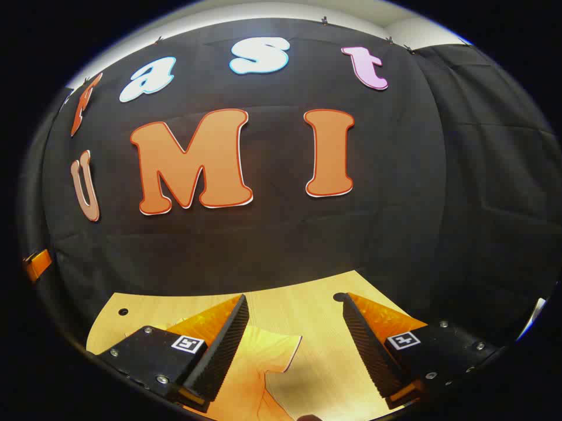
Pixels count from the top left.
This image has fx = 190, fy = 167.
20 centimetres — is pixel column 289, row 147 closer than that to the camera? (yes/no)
No

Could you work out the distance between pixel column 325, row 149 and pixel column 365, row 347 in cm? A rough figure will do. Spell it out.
Fifty-eight centimetres

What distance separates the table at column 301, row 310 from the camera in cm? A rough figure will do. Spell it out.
Fifty-three centimetres

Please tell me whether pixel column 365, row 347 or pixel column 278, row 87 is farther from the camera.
Pixel column 278, row 87

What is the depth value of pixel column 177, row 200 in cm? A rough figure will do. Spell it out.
Fifty centimetres

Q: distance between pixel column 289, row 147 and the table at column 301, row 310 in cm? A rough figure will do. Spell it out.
Fifty-eight centimetres

